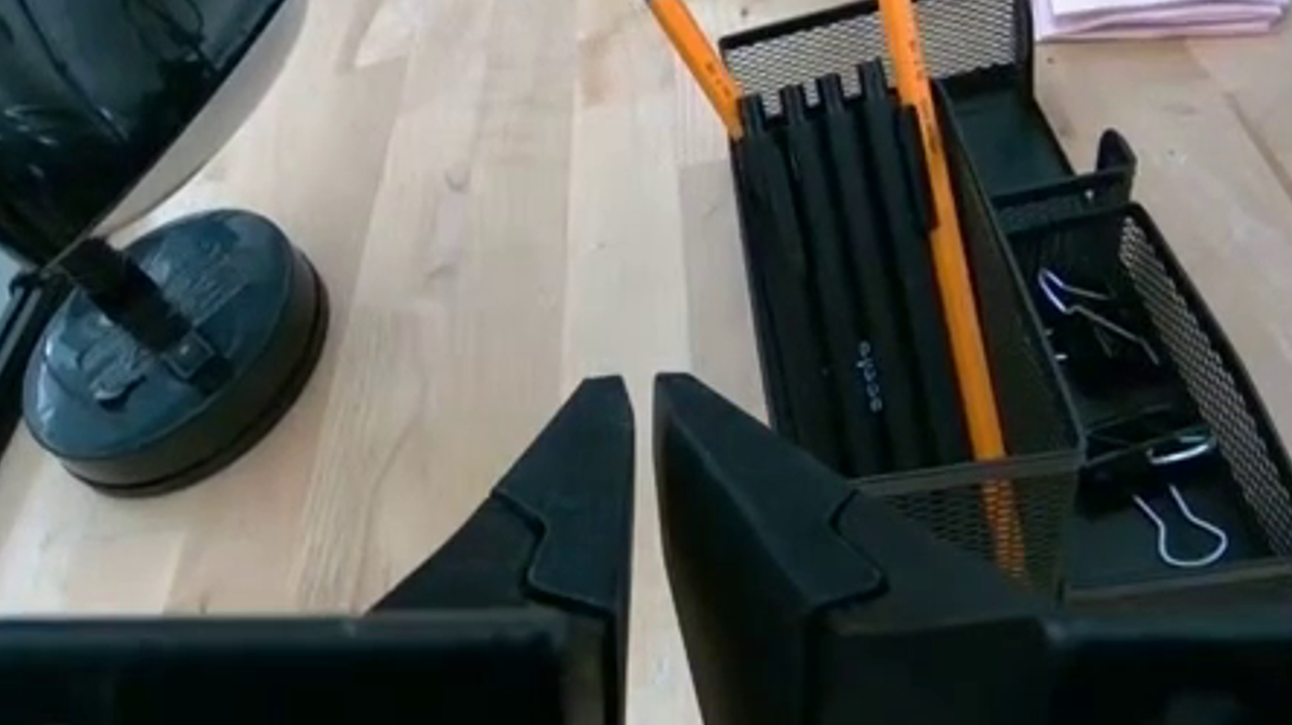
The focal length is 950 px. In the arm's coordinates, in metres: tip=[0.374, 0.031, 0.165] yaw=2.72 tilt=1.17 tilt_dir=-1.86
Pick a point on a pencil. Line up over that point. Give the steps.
Pencil: pixel (979, 400)
Spot straight below the gripper: below the picture
Offset right in the picture ~ 0.056 m
Offset up in the picture ~ 0.056 m
Picture right, in the arm's axes = (cos(yaw), sin(yaw)) = (cos(2.72), sin(2.72)) = (-0.912, 0.409)
Picture up, in the arm's axes = (-sin(yaw), cos(yaw)) = (-0.409, -0.912)
Move = offset right * picture right + offset up * picture up = 0.056 * (-0.912, 0.409) + 0.056 * (-0.409, -0.912) = (-0.074, -0.028) m
Target = tip + move = (0.374, 0.031) + (-0.074, -0.028) = (0.300, 0.003) m
Length of the move = sqrt((-0.074)**2 + (-0.028)**2) = 0.079 m
Already lined up (within 0.02 m)? 0.079 >= 0.02, so no
